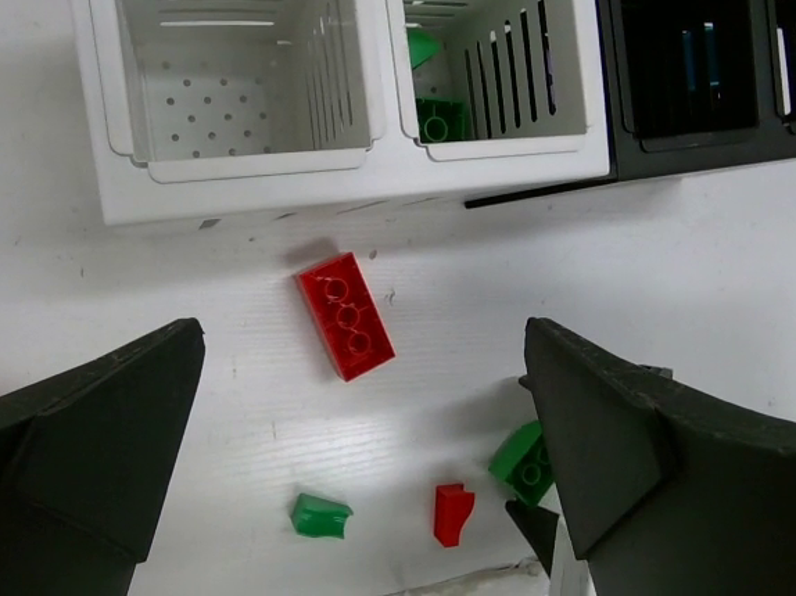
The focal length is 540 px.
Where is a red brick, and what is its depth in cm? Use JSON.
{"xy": [345, 315], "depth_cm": 29.8}
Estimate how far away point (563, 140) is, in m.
0.209
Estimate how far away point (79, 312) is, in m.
0.268
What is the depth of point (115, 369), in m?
0.106
